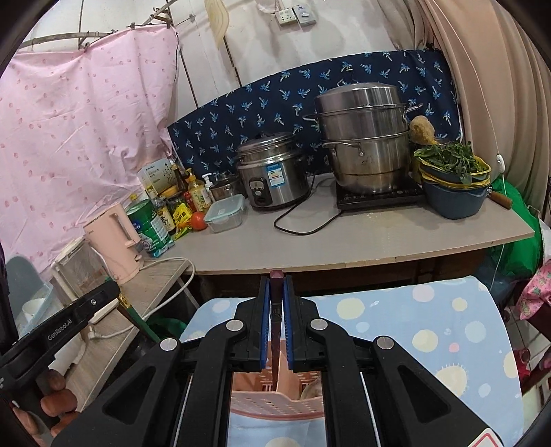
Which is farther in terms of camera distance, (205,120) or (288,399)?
(205,120)

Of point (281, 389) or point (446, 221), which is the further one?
point (446, 221)

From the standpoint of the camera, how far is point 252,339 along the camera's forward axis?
7.3cm

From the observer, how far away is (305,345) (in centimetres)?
6.9

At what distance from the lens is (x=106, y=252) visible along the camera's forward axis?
527 mm

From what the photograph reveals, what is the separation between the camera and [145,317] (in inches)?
15.95

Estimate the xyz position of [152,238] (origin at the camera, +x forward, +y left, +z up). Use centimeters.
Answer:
(71.3, 47.3, -2.8)

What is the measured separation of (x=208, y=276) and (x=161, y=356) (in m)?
0.780

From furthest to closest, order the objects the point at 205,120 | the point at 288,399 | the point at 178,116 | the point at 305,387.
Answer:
the point at 178,116 → the point at 205,120 → the point at 305,387 → the point at 288,399

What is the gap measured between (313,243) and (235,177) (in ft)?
1.946

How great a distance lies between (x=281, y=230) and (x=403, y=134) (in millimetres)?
471

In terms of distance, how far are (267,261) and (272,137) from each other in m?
0.431

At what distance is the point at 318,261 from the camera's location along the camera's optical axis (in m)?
0.480

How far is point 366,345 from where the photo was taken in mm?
68

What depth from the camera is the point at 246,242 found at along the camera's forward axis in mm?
653

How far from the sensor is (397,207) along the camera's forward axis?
1.890ft

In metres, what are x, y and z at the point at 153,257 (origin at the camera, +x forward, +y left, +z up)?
(0.737, 0.485, -0.104)

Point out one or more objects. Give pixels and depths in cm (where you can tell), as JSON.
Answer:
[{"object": "light blue spotted cloth", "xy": [431, 330], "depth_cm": 26.4}, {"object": "dark maroon chopstick", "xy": [275, 320]}]
